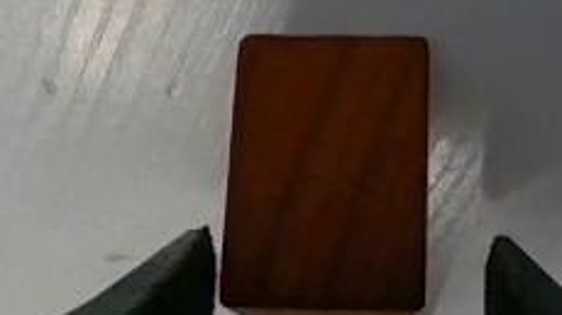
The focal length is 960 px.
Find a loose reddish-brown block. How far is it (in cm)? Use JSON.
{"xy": [326, 186], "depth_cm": 14.0}
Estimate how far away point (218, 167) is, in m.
0.160
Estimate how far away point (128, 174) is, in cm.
16.2
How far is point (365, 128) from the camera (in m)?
0.142
